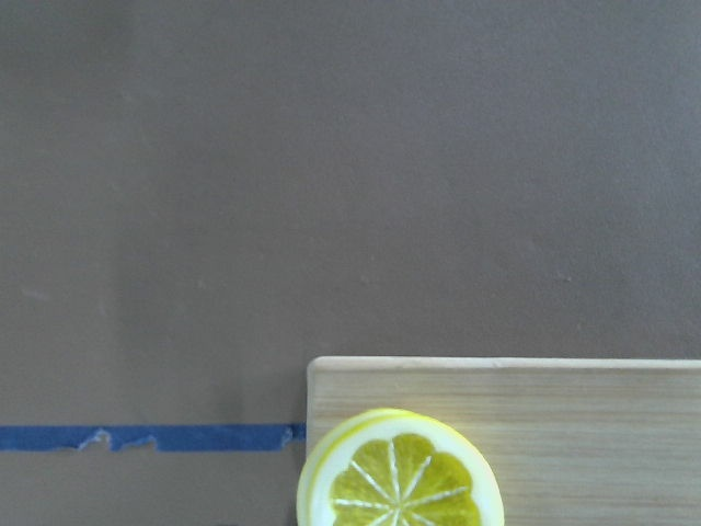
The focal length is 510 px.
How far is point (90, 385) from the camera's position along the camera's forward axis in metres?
0.21

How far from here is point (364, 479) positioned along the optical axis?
0.514ft

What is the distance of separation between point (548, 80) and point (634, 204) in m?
0.06

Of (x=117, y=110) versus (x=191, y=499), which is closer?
(x=191, y=499)

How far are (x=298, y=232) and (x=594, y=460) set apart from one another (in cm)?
13.3

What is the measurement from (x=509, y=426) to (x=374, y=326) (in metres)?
0.06

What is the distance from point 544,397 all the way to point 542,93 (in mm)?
116

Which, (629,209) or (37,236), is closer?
(629,209)

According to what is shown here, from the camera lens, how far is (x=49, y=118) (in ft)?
0.73

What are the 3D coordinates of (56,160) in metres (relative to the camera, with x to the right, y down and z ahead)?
(-0.129, -0.044, 0.220)

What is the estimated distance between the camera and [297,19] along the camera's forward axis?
215mm

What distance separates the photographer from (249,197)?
20.9 centimetres

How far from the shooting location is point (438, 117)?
0.668 ft

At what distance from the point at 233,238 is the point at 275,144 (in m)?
0.04

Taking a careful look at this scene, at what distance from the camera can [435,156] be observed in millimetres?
202

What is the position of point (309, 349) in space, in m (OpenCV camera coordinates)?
(-0.017, 0.034, 0.199)

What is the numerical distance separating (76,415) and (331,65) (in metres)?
0.18

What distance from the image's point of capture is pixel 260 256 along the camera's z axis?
0.20m

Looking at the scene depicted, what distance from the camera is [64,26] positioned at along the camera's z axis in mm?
227

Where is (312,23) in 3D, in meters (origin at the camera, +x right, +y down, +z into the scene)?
(-0.017, -0.101, 0.214)

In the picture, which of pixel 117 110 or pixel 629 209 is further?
pixel 117 110
